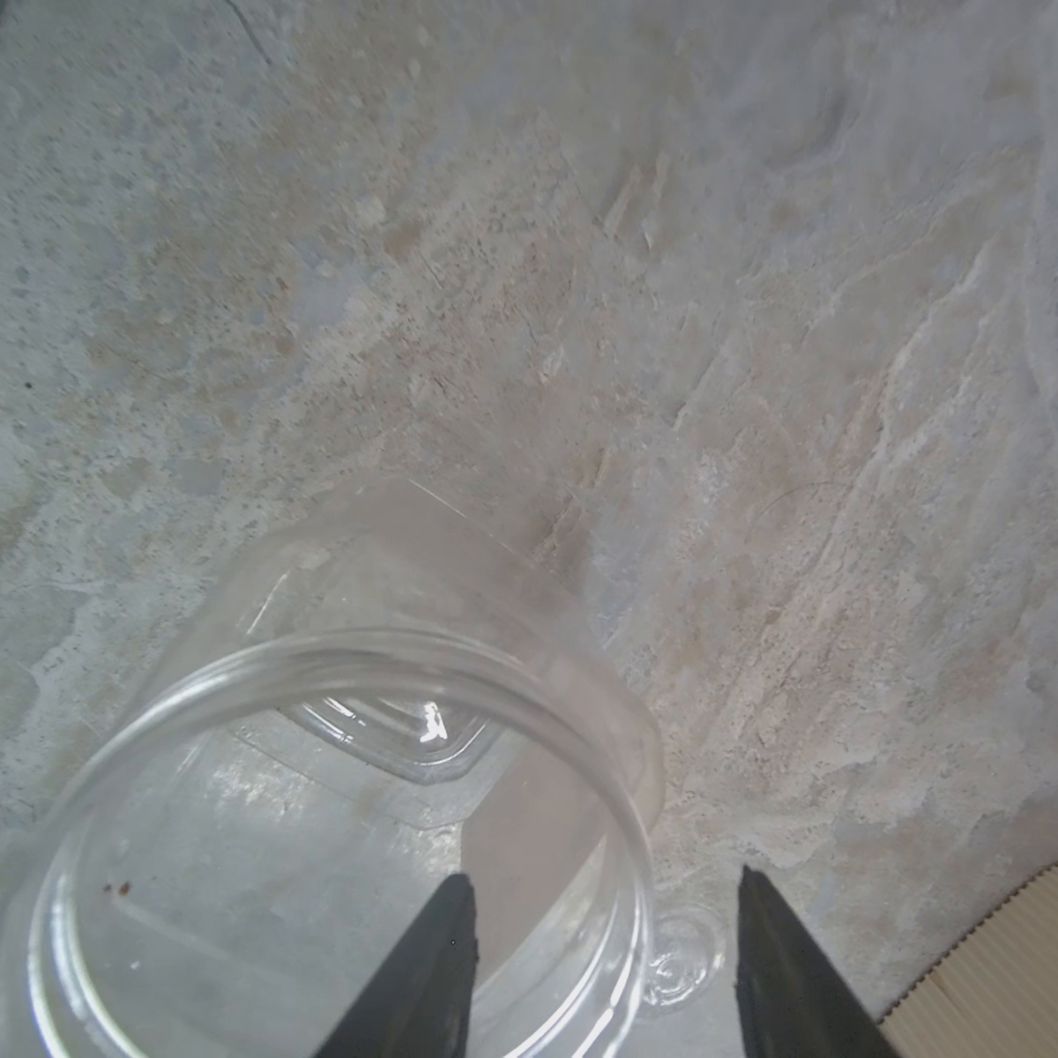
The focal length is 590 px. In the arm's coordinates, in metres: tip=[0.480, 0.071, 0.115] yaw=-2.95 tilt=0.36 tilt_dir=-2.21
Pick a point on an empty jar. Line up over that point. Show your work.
Empty jar: at (302, 808)
Spot straight below the gripper: (525, 650)
Gap right in the picture ≈ -0.069 m
Gap up in the picture ≈ -0.040 m
Picture right, in the arm's axes = (cos(yaw), sin(yaw)) = (cos(-2.95), sin(-2.95)) = (-0.982, -0.190)
Picture up, in the arm's axes = (-sin(yaw), cos(yaw)) = (0.190, -0.982)
Move = gap right × picture right + gap up × picture up = -0.069 × (-0.982, -0.190) + (-0.040) × (0.190, -0.982) = (0.060, 0.052) m
Target = tip + move = (0.480, 0.071) + (0.060, 0.052) = (0.540, 0.123) m
Distance to move = √(0.060² + 0.052²) = 0.079 m
Lined up already (within 0.02 m)? 0.079 ≥ 0.02, so no
